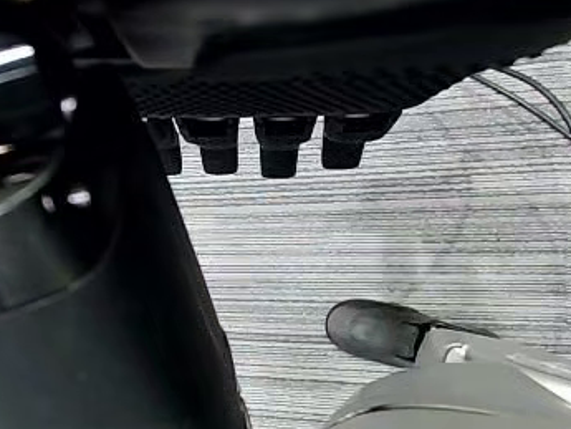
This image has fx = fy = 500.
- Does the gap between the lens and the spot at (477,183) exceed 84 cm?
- no
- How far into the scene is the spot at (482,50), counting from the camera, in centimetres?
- around 7.9 cm
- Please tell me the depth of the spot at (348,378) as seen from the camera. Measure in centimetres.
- around 57.9 cm
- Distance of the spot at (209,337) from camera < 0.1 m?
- yes
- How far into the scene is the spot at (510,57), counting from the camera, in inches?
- around 3.2 in
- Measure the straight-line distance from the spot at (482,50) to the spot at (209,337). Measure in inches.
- around 2.3 in
